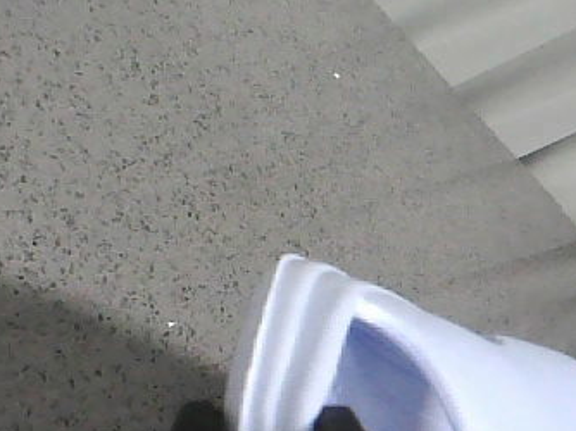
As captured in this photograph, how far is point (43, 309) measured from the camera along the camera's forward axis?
0.913ft

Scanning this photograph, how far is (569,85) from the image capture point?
0.704 meters

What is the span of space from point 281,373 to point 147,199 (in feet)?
0.784

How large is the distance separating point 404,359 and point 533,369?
0.111ft

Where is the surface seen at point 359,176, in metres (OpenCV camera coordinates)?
(0.042, -0.023, 0.503)

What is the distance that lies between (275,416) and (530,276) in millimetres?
637

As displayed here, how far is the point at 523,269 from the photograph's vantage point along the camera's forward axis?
0.699 metres

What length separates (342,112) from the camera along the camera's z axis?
0.511m

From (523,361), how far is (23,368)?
16.7 centimetres

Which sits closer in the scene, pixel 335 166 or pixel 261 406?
pixel 261 406

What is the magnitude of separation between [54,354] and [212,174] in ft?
0.426

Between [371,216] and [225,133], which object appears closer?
[225,133]

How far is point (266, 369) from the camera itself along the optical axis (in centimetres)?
10.6

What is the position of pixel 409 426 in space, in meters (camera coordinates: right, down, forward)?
(0.020, 0.035, 0.142)

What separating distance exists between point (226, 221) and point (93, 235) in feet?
0.272

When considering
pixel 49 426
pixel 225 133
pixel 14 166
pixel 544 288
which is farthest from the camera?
pixel 544 288

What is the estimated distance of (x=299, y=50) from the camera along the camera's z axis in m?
0.490

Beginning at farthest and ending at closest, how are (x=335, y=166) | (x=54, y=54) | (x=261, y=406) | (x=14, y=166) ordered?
(x=335, y=166)
(x=54, y=54)
(x=14, y=166)
(x=261, y=406)

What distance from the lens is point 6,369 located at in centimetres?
25.9

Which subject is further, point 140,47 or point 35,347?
point 140,47

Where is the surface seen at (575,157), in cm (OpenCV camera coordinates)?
(27.1, -5.4, 81.4)

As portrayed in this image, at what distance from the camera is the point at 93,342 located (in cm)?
29.1

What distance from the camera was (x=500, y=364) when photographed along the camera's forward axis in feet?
0.479
